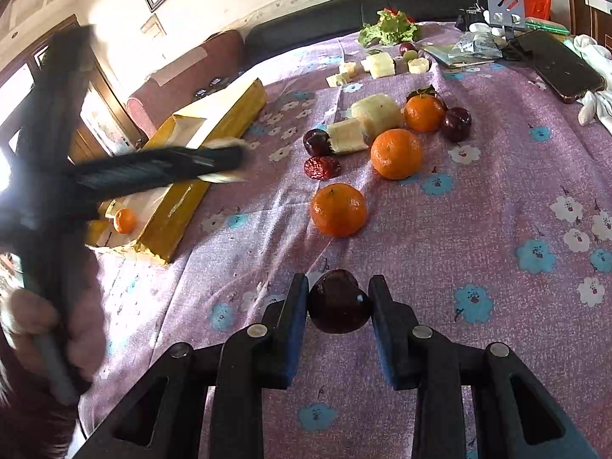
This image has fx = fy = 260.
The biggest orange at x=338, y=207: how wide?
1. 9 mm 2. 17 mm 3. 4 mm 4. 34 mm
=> 4.
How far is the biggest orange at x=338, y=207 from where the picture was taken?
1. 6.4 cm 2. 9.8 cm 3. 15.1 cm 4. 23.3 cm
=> 3.
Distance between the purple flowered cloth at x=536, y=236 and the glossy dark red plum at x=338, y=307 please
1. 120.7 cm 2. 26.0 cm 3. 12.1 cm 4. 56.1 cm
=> 3.
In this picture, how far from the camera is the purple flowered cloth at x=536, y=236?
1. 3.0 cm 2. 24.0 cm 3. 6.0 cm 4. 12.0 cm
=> 4.
